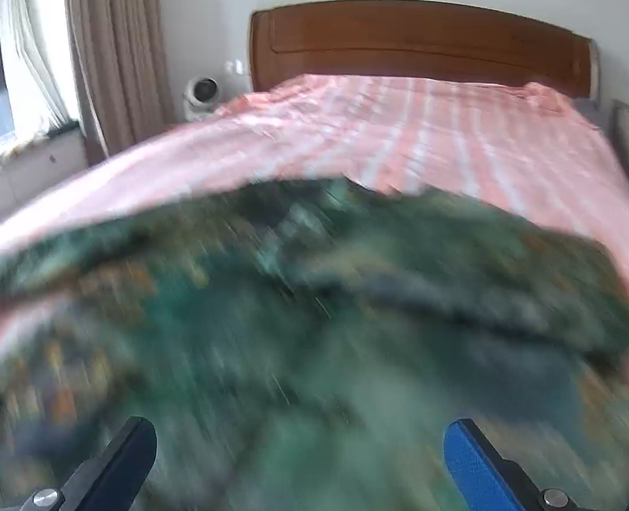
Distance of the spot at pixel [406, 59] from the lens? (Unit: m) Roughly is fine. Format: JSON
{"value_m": 1.85}
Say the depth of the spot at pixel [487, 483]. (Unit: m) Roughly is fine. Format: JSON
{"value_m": 0.07}
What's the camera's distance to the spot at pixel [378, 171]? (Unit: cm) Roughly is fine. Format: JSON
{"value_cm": 74}
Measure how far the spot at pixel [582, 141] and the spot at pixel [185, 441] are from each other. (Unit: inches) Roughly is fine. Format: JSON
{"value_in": 75}
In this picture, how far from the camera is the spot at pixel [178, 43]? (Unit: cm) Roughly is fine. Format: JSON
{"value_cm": 256}
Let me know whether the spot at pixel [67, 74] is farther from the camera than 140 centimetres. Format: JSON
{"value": true}
